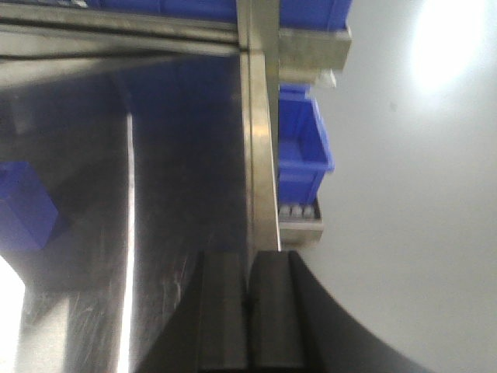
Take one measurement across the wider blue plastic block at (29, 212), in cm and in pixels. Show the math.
Physical span ≈ 7.6 cm
Endpoints: (29, 165), (29, 250)
Span in pixels = 250 - 165 = 85 px
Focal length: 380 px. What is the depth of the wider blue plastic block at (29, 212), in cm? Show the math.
Distance = focal length × physical span / span in pixels = 380 × 7.6 / 85 = 34.0 cm
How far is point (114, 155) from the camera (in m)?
0.433
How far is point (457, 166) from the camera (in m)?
1.386
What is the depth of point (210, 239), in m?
0.342
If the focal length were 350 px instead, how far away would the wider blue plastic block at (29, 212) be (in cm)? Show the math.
Distance = focal length × physical span / span in pixels = 350 × 7.6 / 85 = 31.3 cm
